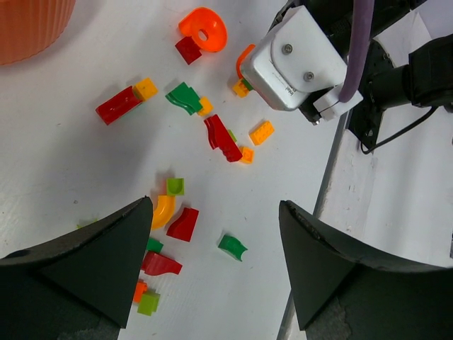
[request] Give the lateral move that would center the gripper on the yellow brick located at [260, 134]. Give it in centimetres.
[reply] Right: 4.5 cm
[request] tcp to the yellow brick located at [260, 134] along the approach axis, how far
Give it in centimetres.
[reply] 16.6 cm
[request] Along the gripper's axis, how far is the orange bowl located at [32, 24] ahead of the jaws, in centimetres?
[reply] 8.2 cm
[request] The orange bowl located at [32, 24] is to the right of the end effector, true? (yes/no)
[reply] No
